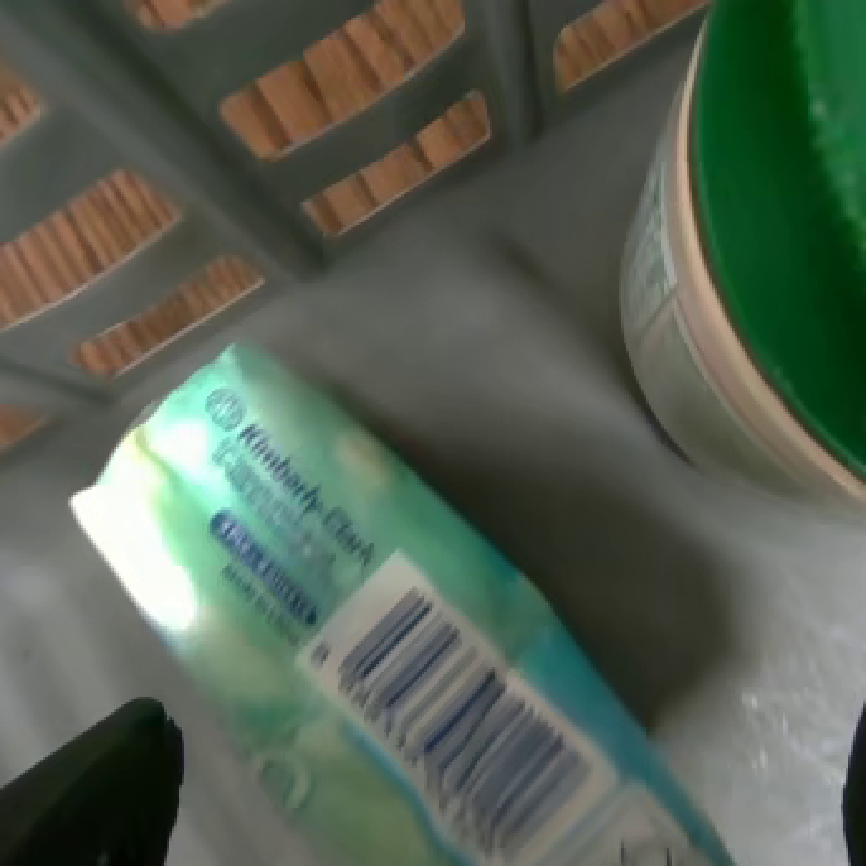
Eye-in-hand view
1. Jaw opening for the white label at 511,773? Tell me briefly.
Something like 0.014 m.
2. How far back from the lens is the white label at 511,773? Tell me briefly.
Estimated at 0.081 m.
